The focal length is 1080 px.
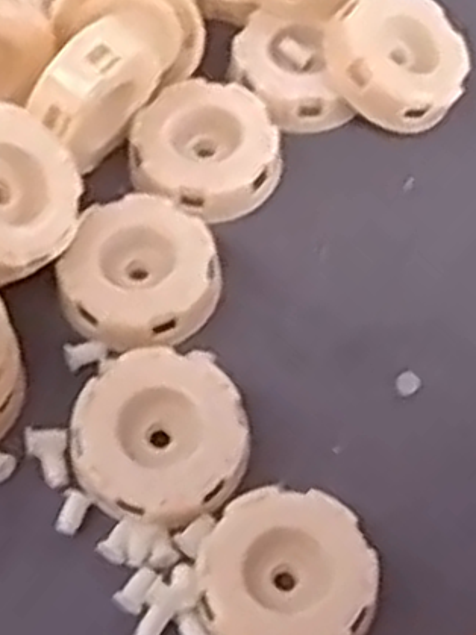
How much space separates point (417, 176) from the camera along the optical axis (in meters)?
0.497

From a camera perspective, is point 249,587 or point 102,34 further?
point 102,34

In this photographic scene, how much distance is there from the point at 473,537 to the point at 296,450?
0.076 meters

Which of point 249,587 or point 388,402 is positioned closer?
point 249,587

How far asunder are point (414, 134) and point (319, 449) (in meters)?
0.167

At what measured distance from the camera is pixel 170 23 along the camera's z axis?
485 millimetres

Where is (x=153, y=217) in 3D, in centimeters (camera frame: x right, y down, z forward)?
(-3.5, -4.2, 45.9)

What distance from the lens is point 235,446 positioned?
403mm

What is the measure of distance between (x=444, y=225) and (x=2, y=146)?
0.640 ft

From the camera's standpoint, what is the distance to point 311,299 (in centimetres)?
46.2

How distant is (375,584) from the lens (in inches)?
15.01

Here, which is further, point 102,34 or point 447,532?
point 102,34

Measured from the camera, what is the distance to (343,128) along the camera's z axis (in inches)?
19.84

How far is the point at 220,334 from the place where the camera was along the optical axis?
0.448 metres

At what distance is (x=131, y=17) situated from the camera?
478 mm

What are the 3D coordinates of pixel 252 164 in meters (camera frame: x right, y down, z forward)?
(0.007, -0.066, 0.474)

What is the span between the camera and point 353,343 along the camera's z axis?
0.453m

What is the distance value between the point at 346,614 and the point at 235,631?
40mm

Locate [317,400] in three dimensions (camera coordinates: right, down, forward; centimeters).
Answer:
(3.2, 3.4, 43.5)

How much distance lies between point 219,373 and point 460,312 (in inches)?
4.68

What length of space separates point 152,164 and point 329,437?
14.5 cm
